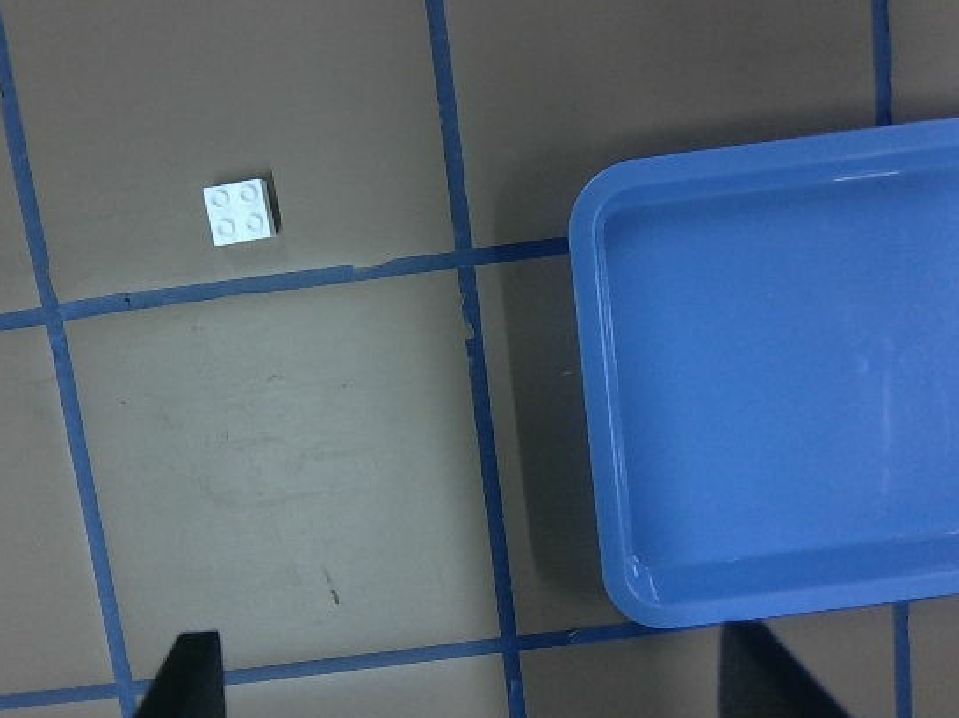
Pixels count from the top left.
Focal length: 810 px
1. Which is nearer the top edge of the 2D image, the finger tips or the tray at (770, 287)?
the tray at (770, 287)
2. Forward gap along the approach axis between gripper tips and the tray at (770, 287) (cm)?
~31.5 centimetres
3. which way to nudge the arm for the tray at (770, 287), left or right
right
